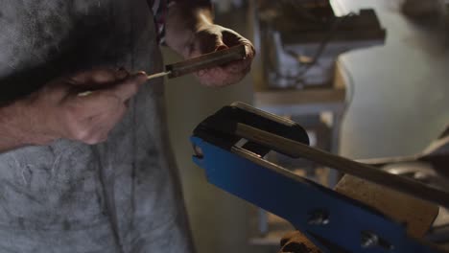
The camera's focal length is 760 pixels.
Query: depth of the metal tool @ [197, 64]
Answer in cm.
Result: About 110.0 centimetres.
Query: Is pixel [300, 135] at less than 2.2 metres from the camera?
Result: Yes.
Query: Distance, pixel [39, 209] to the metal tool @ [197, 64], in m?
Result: About 0.369 metres.
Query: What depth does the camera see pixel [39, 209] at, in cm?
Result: About 123.6 centimetres.
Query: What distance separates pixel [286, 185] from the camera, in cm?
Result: About 96.6 centimetres.
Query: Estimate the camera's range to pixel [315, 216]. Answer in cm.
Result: About 95.6 centimetres.
